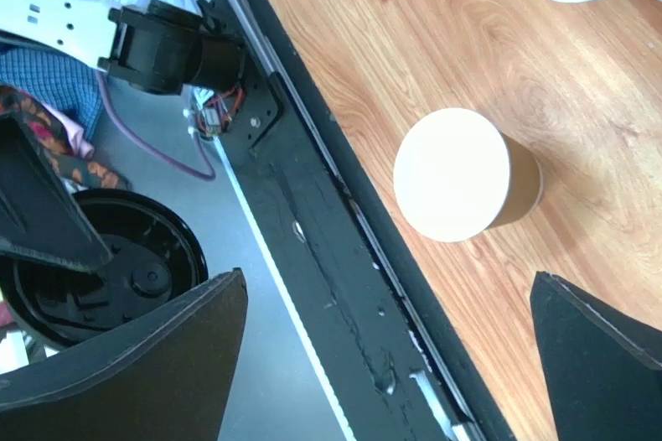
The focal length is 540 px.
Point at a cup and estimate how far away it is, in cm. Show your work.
Pixel: (468, 178)
Opposite edges: (423, 234), (499, 131)
Apparent size = √((499 − 423)² + (234 − 131)²) = 128 px
Real size ≈ 8.6 cm
Depth = focal length × real size / apparent size = 540 × 8.6 / 128 = 36.3 cm
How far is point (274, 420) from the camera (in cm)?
59.5
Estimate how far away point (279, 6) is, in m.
0.603
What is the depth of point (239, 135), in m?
0.630
